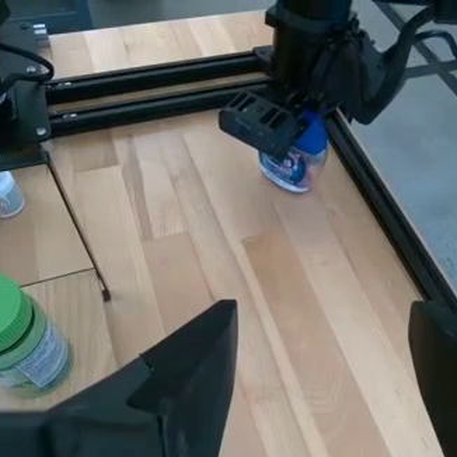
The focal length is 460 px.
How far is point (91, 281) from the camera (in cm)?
37.0
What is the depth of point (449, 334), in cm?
8.7
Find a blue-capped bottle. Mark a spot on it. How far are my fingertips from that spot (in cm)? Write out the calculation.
Where the fingertips would meet: at (322, 328), depth ≈ 10.9 cm
Blue-capped bottle: at (295, 173), depth ≈ 47.0 cm
Forward = object depth - fingertip depth = 47.0 - 10.9 = 36.1 cm
Right of the fingertips ≈ 0.7 cm
Down from the fingertips ≈ -9.9 cm
Distance = sqrt(forward^2 + right^2 + down^2) = sqrt(36.1^2 + 0.7^2 + (-9.9)^2) = 37.4 cm
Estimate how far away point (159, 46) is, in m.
0.60
